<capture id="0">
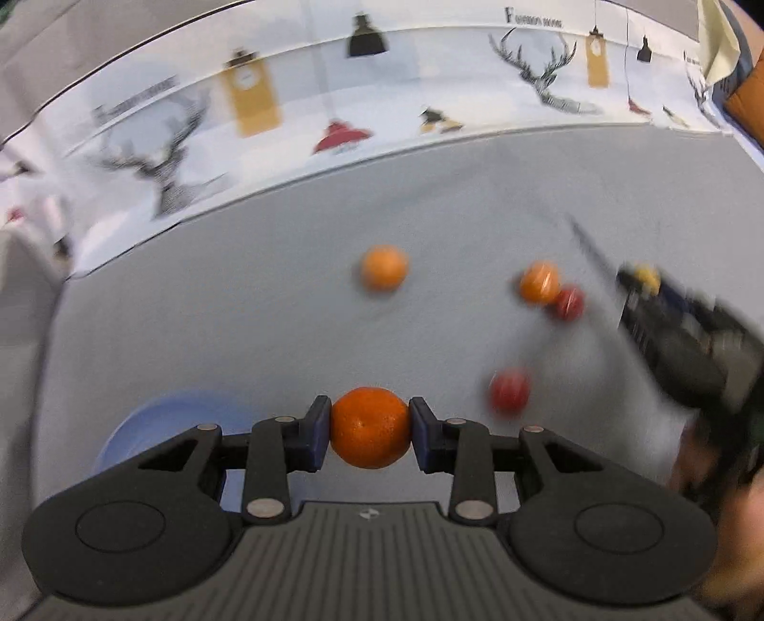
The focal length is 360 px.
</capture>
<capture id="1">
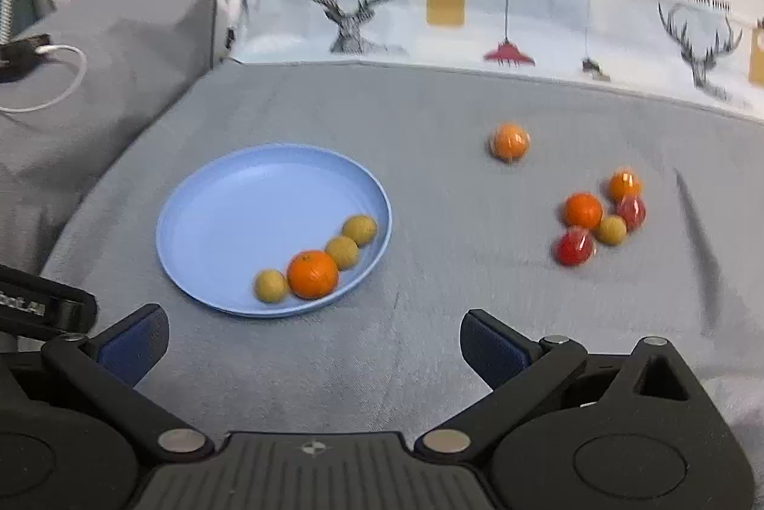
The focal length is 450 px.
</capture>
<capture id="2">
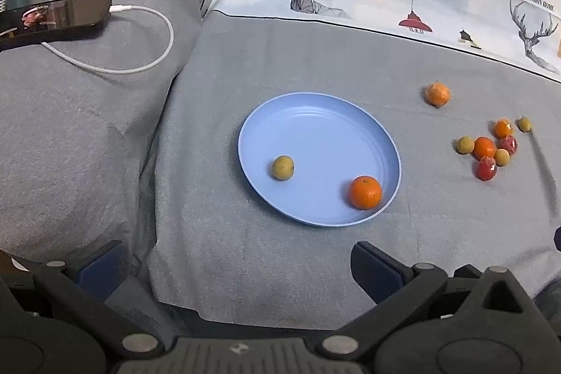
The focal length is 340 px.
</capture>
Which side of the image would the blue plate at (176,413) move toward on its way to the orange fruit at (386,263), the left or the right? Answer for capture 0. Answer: right
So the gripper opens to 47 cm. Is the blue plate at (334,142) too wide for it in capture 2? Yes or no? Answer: no
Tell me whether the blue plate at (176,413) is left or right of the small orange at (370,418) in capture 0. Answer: left
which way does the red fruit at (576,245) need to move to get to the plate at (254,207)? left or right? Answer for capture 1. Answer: left
